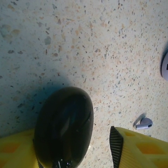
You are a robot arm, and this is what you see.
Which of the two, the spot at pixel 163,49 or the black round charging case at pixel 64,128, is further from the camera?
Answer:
the spot at pixel 163,49
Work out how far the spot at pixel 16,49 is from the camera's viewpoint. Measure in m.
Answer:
~0.071 m
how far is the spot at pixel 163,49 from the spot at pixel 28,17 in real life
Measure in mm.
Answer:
~189 mm
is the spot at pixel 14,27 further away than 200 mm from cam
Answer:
no
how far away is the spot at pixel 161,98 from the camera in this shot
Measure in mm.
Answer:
~229 mm
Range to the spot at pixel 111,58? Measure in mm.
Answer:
~124 mm
